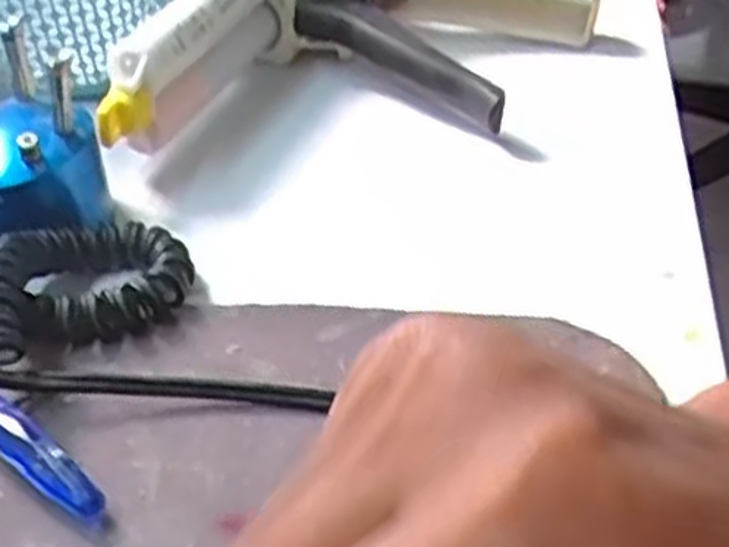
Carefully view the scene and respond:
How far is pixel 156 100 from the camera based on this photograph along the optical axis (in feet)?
1.276

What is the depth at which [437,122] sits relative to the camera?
0.424 metres

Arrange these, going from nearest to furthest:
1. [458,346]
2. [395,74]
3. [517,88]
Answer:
[458,346] < [395,74] < [517,88]

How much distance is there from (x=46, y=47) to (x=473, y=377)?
1.123ft

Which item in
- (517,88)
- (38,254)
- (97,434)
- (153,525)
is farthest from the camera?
(517,88)

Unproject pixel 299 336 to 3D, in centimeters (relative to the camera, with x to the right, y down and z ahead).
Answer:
(-1.9, 1.9, 32.6)

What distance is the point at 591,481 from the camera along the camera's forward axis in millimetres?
125

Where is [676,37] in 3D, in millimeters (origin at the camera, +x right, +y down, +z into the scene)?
(609, -461, 2195)

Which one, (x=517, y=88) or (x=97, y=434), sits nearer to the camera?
(x=97, y=434)

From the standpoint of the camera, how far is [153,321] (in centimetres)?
33.6

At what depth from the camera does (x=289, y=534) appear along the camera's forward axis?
14.5 centimetres

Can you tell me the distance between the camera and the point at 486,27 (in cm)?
46.7

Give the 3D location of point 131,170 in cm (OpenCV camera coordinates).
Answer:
(-8.8, -3.9, 41.4)

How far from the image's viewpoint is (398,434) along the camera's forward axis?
143mm

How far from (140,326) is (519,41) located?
22.2 centimetres

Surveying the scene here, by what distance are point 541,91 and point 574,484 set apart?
1.224 ft

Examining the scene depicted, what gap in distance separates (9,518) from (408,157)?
233 millimetres

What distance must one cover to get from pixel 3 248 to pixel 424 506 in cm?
22.6

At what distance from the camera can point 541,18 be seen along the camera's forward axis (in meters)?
0.455

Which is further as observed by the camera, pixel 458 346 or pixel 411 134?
pixel 411 134

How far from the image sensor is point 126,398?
12.05 inches

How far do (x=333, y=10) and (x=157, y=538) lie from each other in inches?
9.68

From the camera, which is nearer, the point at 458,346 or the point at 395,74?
the point at 458,346
